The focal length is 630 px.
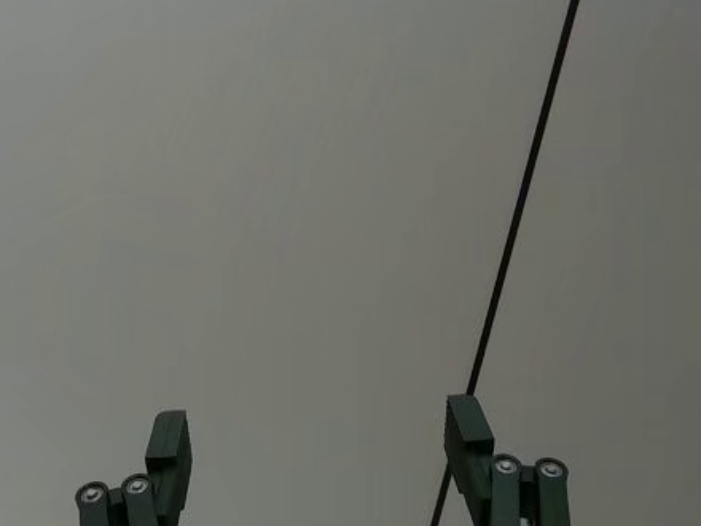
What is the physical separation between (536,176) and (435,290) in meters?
0.074

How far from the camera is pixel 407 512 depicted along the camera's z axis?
35.3 centimetres

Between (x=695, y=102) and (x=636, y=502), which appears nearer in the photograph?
(x=695, y=102)

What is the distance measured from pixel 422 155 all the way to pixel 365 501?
193mm

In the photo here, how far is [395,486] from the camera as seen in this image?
35.1 cm

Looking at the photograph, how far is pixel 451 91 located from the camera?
11.83 inches

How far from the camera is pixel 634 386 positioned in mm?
320

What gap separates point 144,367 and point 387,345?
5.52 inches

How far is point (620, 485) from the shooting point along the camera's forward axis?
0.332 metres

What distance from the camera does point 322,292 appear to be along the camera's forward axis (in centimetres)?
33.2

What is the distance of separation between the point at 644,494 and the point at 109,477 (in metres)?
0.298

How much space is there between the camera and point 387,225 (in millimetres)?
319

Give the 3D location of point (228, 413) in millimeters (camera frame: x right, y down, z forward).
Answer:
(-69, 85, 354)

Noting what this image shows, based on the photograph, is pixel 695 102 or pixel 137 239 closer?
pixel 695 102

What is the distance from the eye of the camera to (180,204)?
1.086 feet

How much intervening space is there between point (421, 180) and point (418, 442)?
0.459 ft

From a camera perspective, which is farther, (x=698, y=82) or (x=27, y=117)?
(x=27, y=117)

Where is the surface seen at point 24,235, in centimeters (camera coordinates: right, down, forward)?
(-18.7, -1.6, 34.6)

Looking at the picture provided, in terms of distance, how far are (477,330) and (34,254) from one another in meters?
0.250

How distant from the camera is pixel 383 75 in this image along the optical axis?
303 millimetres

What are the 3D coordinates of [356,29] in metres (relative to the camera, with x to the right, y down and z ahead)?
(0.003, -0.113, 0.300)
